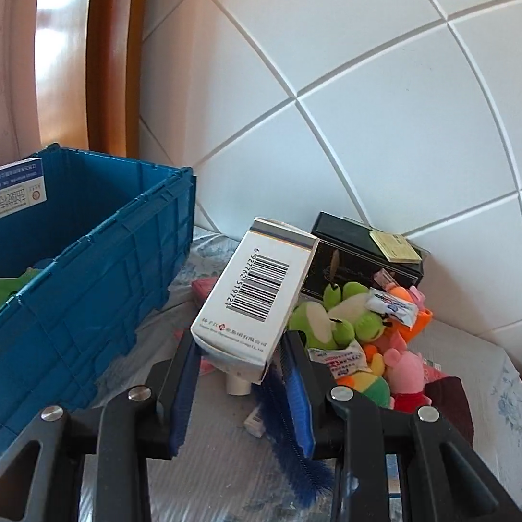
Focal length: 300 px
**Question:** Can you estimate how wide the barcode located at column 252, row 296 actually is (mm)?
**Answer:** 15 mm

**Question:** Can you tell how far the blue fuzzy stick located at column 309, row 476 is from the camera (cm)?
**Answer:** 33.7 cm

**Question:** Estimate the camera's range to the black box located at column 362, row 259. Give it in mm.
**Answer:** 620 mm

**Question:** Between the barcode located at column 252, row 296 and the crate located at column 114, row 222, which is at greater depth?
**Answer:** The crate

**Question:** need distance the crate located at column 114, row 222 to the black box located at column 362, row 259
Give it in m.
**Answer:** 0.512 m

